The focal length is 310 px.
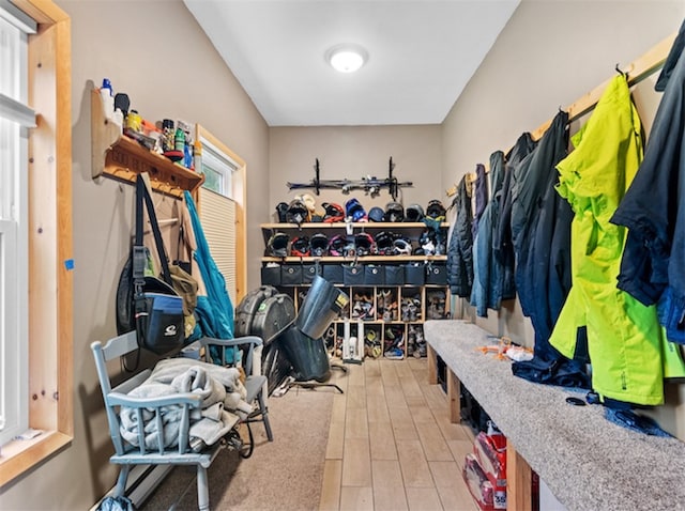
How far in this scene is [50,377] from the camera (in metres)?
1.22

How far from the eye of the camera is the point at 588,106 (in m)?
1.45

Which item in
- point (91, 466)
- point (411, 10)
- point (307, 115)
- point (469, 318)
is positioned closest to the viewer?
point (91, 466)

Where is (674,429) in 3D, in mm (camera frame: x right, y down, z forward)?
(1141, 597, 1062)

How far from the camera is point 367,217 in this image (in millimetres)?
3941

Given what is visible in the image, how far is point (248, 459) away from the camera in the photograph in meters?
1.92

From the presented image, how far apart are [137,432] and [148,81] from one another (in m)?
1.81

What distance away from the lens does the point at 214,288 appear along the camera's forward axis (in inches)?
82.2

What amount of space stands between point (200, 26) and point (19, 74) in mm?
1541

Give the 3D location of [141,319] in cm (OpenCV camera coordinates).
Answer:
(-96, 30, 148)

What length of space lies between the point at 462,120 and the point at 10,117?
3.47 m

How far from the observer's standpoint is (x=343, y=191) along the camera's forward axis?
420 cm

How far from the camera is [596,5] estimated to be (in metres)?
1.46

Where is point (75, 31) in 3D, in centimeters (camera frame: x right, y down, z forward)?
(-113, -95, 131)

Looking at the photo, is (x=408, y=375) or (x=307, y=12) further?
(x=408, y=375)

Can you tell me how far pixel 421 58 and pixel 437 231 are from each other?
1885mm

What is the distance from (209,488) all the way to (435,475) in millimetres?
1273

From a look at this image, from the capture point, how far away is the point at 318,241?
12.7 feet

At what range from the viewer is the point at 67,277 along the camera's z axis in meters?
1.25

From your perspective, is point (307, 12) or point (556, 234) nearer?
point (556, 234)

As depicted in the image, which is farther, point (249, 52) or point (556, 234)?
point (249, 52)

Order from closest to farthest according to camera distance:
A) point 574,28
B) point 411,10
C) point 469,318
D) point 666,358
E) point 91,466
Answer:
1. point 666,358
2. point 91,466
3. point 574,28
4. point 411,10
5. point 469,318

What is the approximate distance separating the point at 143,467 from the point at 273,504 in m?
0.69
